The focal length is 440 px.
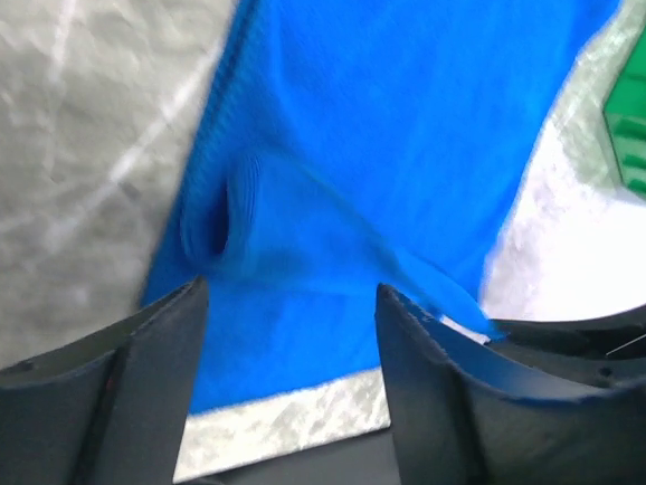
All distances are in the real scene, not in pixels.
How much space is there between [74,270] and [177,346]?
5.7cm

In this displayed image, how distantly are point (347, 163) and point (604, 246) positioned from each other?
70.8 centimetres

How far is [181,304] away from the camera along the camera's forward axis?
0.394ft

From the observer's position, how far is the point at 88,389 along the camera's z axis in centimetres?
7.1

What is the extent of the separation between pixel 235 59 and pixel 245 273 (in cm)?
8.7

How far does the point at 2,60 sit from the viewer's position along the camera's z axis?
110 mm

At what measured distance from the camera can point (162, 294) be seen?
0.566ft

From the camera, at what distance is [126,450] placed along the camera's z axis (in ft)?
0.280

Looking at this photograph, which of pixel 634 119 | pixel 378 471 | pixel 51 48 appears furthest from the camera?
pixel 634 119

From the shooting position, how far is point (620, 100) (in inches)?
18.51

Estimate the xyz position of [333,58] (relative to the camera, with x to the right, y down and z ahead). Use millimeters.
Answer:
(4, -76, 180)

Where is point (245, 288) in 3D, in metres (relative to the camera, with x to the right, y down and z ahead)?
(-0.036, 0.022, 0.204)

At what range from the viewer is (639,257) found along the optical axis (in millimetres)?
719

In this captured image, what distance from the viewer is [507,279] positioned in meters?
0.491

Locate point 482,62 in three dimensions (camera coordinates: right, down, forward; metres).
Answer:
(0.094, -0.107, 0.260)

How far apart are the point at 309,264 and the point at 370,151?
6.5 cm

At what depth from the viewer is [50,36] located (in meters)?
0.115

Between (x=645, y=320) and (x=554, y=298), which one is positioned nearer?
(x=645, y=320)

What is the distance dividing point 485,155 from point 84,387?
298mm

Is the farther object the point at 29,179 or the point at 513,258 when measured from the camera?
the point at 513,258

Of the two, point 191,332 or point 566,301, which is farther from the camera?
point 566,301

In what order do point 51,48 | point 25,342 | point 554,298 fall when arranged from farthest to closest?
point 554,298 → point 25,342 → point 51,48

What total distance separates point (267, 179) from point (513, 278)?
415 mm
